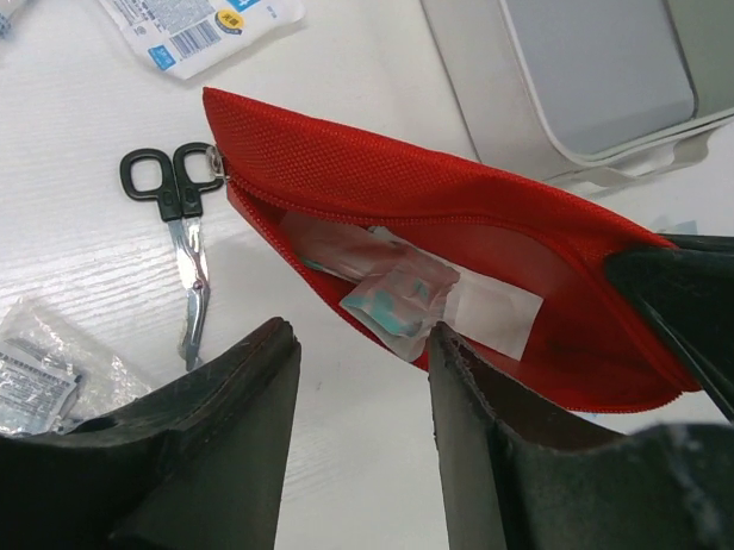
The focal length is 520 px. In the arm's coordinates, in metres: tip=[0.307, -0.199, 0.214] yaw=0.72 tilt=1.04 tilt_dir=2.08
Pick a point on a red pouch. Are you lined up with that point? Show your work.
Red pouch: pixel (309, 166)
Spot straight below the gripper: (350, 327)
Gap right in the picture ≈ -0.020 m
Gap up in the picture ≈ 0.039 m
Picture right, in the arm's axes = (cos(yaw), sin(yaw)) = (cos(0.72), sin(0.72)) = (0.752, 0.659)
Picture up, in the arm's axes = (-sin(yaw), cos(yaw)) = (-0.659, 0.752)
Move = gap right × picture right + gap up × picture up = -0.020 × (0.752, 0.659) + 0.039 × (-0.659, 0.752) = (-0.041, 0.016) m
Target = tip + move = (0.307, -0.199) + (-0.041, 0.016) = (0.266, -0.183) m
Length of the move = √((-0.041)² + 0.016²) = 0.044 m
Lined up (within 0.02 m)? 0.044 ≥ 0.02, so no
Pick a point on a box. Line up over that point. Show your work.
Box: pixel (603, 67)
Spot straight below the gripper: (350, 327)
Gap right in the picture ≈ 0.279 m
Gap up in the picture ≈ 0.229 m
Picture right, in the arm's axes = (cos(yaw), sin(yaw)) = (cos(0.72), sin(0.72)) = (0.752, 0.659)
Picture up, in the arm's axes = (-sin(yaw), cos(yaw)) = (-0.659, 0.752)
Move = gap right × picture right + gap up × picture up = 0.279 × (0.752, 0.659) + 0.229 × (-0.659, 0.752) = (0.059, 0.356) m
Target = tip + move = (0.307, -0.199) + (0.059, 0.356) = (0.366, 0.157) m
Length of the move = √(0.059² + 0.356²) = 0.361 m
Lined up to begin with (within 0.02 m)? 0.361 ≥ 0.02, so no
